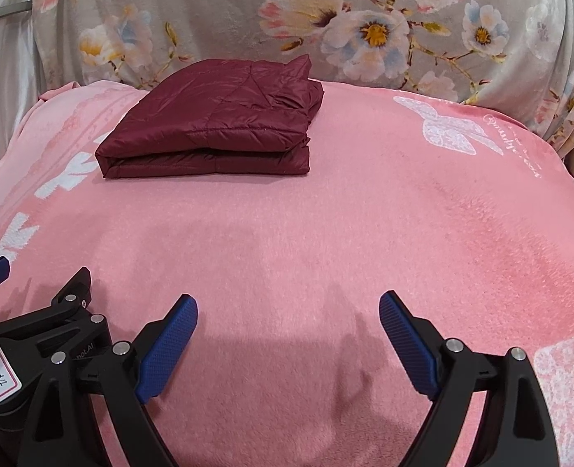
Please tell me the depth of point (113, 80) as seen from the camera. 481 mm
Please tell me the depth of the grey floral fabric seen at (328, 26) as seen from the camera. 400 mm
Please tell me the depth of the jacket seen at (217, 129) as seen from the camera. 210 mm
